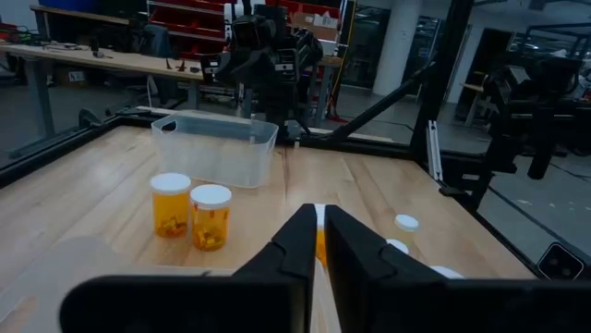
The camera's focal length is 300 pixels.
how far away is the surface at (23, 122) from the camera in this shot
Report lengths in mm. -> It's about 2908 millimetres away.
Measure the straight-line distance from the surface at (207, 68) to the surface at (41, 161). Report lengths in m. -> About 0.313 metres, straight-line.
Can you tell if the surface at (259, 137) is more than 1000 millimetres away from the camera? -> no
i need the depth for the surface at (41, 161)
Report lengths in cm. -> It's 48.4 centimetres away.
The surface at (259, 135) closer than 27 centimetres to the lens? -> no
